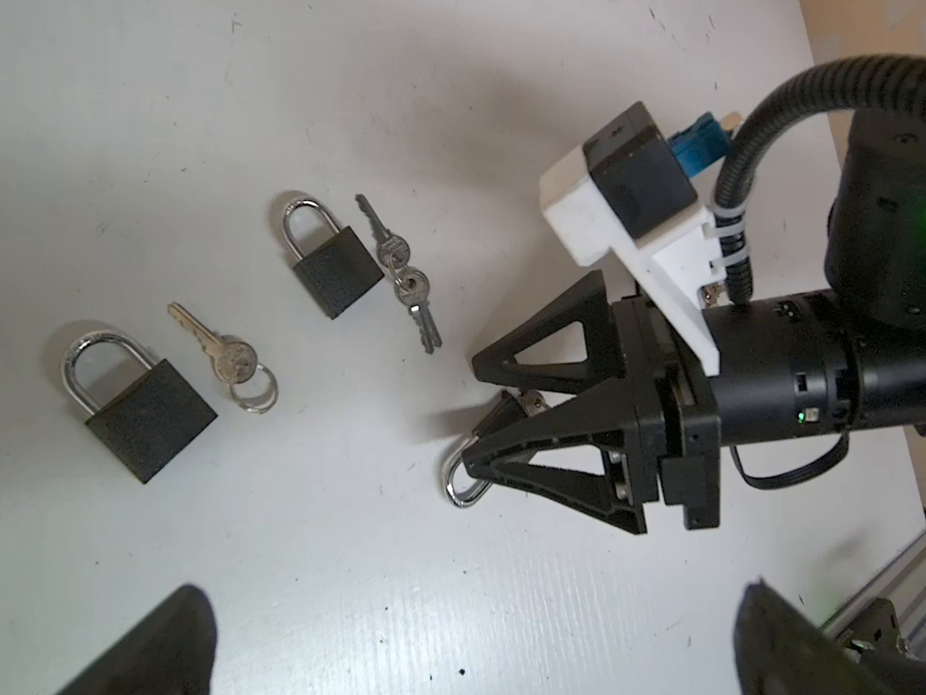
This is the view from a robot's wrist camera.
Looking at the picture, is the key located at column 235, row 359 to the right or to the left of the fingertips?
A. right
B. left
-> B
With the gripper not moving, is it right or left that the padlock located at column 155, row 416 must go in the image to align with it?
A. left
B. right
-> B
